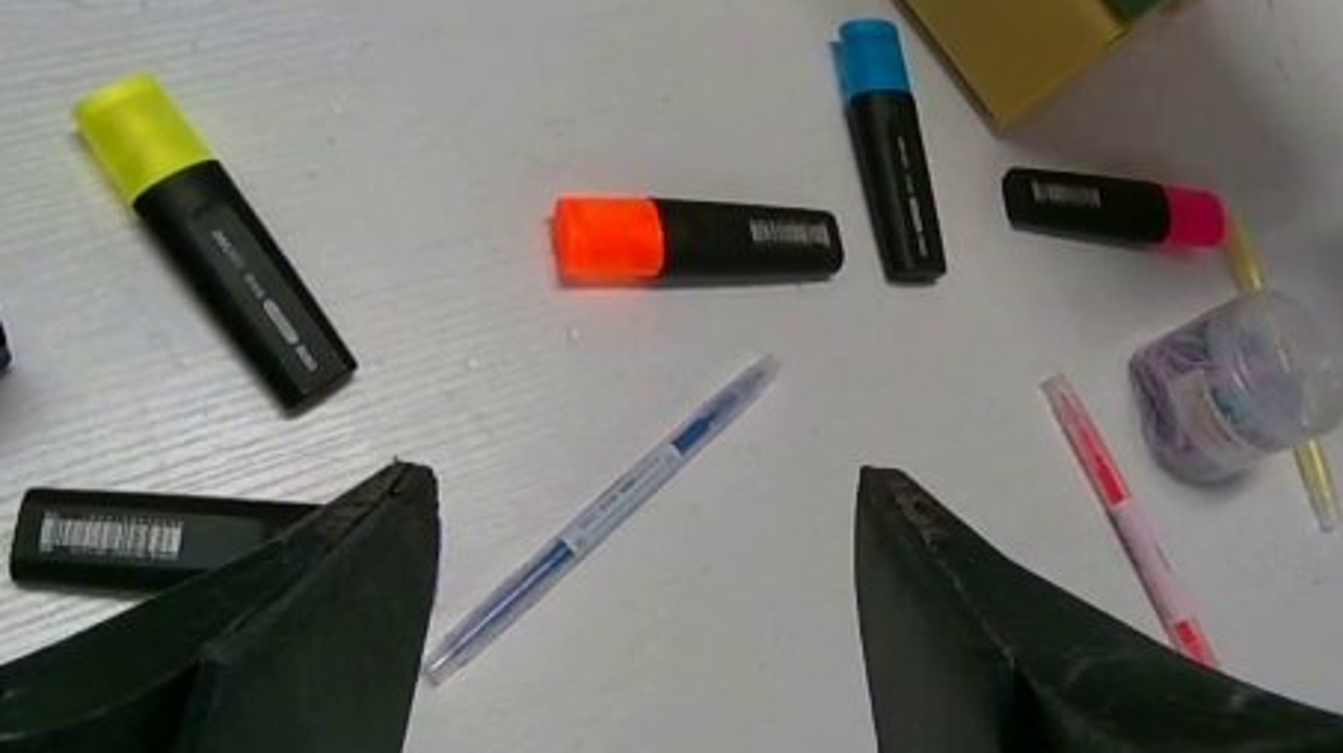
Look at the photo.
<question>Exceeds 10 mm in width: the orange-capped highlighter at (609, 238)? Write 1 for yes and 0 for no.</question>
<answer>1</answer>
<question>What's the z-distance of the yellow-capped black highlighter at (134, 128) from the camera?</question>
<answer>The camera is 325 mm from the yellow-capped black highlighter at (134, 128).</answer>
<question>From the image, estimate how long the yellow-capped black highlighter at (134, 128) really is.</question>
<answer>Around 105 mm, longest side.</answer>
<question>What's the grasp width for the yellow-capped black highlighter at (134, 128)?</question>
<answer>I'd put it at 25 mm.</answer>
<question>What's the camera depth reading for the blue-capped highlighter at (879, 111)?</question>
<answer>About 442 mm from the camera.</answer>
